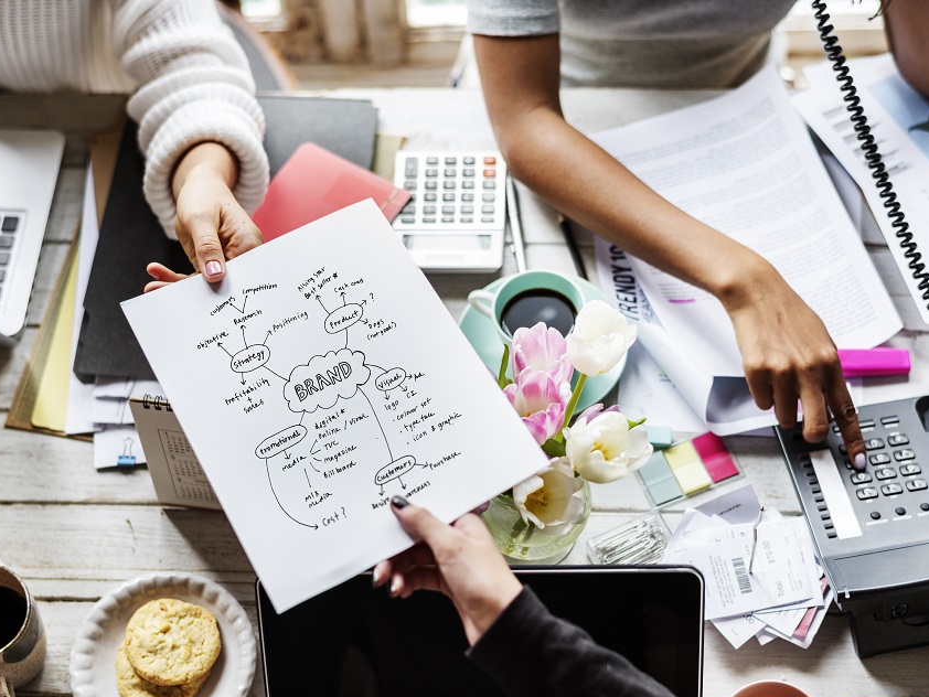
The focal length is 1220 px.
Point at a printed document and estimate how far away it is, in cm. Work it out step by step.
Pixel: (330, 397)
Edges: (198, 279), (445, 519)
Size in the image = √((445 − 198)² + (519 − 279)²) = 344 px
Physical size ≈ 24.5 cm
Depth = focal length × physical size / size in the image = 1220 × 24.5 / 344 = 86.9 cm
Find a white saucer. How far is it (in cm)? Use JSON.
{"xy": [105, 653], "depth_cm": 99.0}
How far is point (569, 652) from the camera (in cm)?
79.5
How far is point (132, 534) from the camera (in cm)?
105.5
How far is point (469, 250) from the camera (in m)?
1.146
